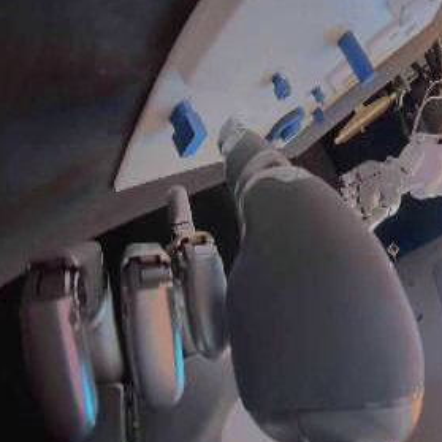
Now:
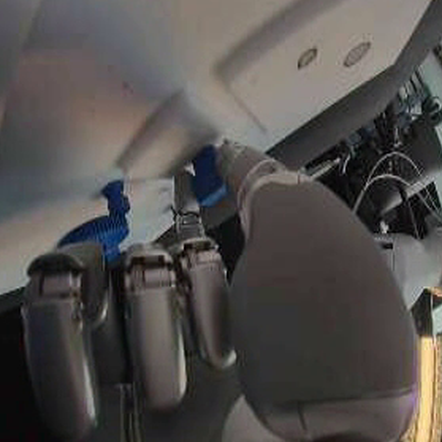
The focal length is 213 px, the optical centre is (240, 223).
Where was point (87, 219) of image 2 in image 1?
[294, 107]
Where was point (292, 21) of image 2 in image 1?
[391, 26]
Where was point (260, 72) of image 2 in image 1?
[379, 43]
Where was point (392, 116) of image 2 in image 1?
[439, 51]
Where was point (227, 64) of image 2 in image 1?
[370, 40]
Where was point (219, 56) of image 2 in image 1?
[369, 38]
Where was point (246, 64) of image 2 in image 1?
[376, 41]
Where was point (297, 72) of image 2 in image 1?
[388, 40]
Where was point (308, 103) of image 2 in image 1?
[387, 51]
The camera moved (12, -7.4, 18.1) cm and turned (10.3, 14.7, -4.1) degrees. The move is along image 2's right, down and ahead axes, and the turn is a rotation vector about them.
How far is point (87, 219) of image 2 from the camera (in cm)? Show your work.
In image 1: (294, 107)
Lens distortion: too large to triangulate
Depth ≈ 13.4 cm
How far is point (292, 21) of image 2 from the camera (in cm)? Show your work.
In image 1: (391, 26)
Lens distortion: too large to triangulate
Depth ≈ 7.6 cm
